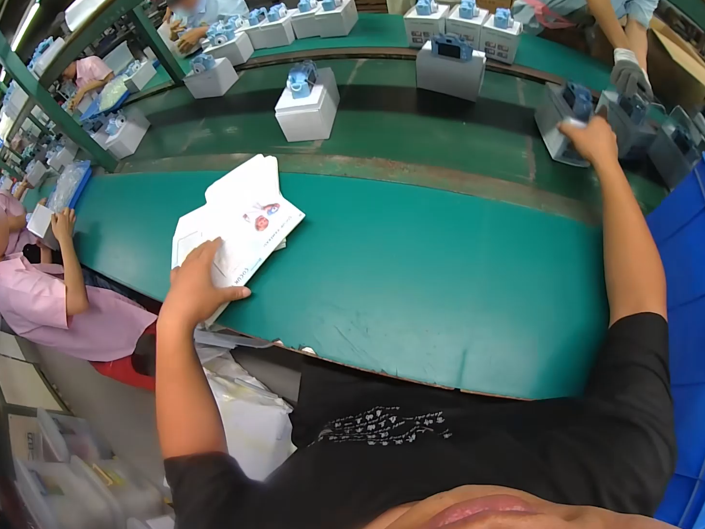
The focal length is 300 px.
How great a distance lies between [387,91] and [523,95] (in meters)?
0.33

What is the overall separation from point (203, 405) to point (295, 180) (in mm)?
404

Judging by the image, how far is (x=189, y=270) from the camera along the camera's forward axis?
391 millimetres

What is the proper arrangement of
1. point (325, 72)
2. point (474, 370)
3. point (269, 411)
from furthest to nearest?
point (269, 411) → point (325, 72) → point (474, 370)

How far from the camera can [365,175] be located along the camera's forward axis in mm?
503

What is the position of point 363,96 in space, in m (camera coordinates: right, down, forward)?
(0.023, -0.395, 0.620)

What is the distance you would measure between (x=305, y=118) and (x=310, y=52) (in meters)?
0.43

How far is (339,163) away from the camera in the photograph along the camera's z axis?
0.52m

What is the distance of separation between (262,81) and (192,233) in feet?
1.91

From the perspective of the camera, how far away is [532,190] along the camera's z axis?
448 millimetres

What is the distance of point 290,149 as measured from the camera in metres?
0.58

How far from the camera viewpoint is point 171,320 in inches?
12.86

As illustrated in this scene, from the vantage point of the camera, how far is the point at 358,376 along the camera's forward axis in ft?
1.76

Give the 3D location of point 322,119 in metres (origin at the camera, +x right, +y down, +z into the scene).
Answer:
(-0.060, -0.280, 0.526)

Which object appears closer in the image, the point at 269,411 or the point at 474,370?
the point at 474,370

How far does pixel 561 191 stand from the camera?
0.44 meters

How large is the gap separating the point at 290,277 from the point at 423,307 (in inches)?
8.05

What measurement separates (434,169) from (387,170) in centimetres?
8.3

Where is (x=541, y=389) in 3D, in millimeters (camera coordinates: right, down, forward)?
(268, 176, 332)

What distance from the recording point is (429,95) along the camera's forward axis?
0.58 metres

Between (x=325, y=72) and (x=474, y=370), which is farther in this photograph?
(x=325, y=72)

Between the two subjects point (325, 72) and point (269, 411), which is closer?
point (325, 72)

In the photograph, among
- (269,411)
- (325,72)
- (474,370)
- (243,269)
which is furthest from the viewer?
(269,411)
